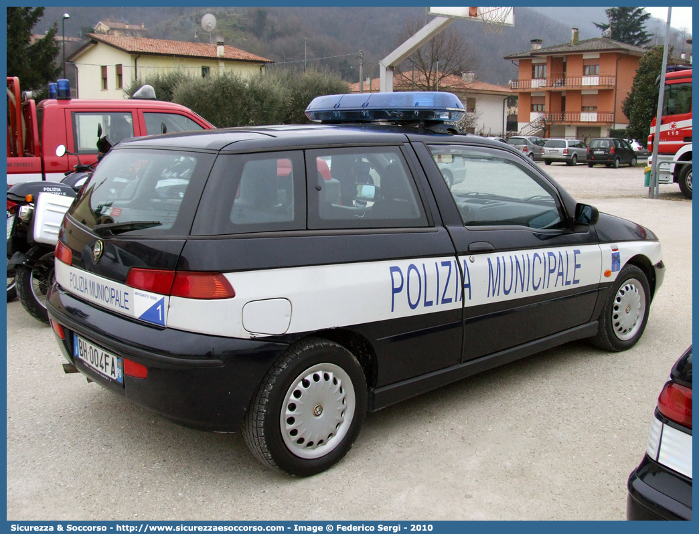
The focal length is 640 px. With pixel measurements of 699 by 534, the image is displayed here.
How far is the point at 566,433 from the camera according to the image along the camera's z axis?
3.57 m

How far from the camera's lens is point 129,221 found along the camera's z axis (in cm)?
310

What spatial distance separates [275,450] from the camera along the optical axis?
295 cm

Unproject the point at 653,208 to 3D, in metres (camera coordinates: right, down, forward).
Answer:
(7.02, -1.35, 14.73)

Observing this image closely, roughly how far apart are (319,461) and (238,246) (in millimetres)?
1135

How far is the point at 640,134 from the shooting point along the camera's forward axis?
43.3 m

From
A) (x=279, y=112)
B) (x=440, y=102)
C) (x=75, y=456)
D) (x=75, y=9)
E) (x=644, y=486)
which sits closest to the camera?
(x=644, y=486)

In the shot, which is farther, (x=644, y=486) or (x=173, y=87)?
(x=173, y=87)

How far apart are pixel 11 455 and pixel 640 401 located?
365cm

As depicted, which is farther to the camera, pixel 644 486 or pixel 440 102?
pixel 440 102

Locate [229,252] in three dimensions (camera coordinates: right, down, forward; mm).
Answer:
(-525, -63, 2787)

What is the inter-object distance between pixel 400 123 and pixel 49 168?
16.7ft

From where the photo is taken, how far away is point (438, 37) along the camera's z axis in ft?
177

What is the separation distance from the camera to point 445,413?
385 cm

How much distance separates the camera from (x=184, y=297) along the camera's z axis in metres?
2.76

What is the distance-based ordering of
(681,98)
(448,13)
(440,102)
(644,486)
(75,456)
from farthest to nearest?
(681,98) > (448,13) > (440,102) > (75,456) > (644,486)

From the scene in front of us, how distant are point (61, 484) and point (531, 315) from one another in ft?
9.19

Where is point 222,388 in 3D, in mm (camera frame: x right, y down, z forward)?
(-554, 531, 2787)

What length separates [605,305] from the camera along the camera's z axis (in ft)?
15.3

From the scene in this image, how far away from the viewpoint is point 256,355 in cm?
281

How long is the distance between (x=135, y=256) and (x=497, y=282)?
203cm

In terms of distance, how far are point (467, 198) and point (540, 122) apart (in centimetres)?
6172

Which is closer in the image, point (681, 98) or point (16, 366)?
point (16, 366)
